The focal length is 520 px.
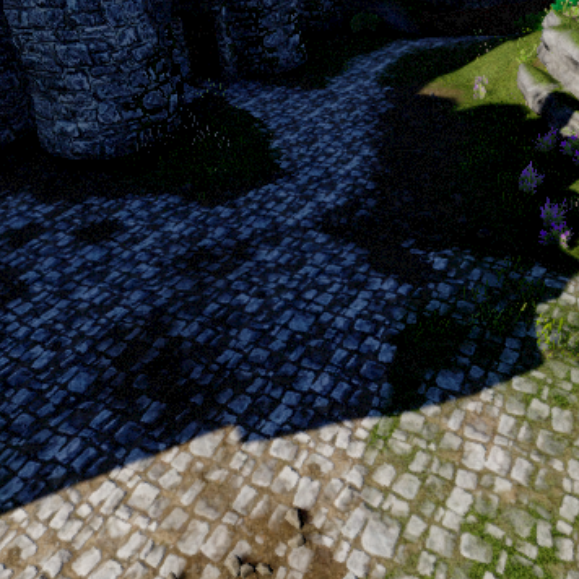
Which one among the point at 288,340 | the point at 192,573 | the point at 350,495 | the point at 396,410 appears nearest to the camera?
the point at 192,573

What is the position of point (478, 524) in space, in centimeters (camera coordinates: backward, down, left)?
(-679, 294, -241)

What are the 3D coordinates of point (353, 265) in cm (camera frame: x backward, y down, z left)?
(-1095, -54, -137)

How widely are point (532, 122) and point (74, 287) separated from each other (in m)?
14.0

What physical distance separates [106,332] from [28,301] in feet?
7.65

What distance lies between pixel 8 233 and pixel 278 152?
7612mm

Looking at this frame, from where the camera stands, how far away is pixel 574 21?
1591 centimetres

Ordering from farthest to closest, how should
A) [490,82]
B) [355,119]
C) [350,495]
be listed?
[490,82]
[355,119]
[350,495]

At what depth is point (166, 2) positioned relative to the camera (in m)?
16.5

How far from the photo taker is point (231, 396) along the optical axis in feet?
27.9

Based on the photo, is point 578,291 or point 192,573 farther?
point 578,291

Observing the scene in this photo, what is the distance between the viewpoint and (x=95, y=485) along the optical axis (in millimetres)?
7603

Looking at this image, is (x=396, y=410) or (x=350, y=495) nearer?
(x=350, y=495)

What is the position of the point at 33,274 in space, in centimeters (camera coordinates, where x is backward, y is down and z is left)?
(-1183, -40, 570)

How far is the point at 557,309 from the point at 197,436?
22.0 ft

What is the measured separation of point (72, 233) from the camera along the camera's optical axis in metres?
12.9

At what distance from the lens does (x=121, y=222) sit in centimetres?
1322

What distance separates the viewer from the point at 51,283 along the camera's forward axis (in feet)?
37.9

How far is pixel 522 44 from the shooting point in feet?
61.7

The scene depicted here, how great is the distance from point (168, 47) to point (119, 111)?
3.48m

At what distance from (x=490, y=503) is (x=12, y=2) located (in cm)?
1646

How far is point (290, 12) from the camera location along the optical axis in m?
20.8
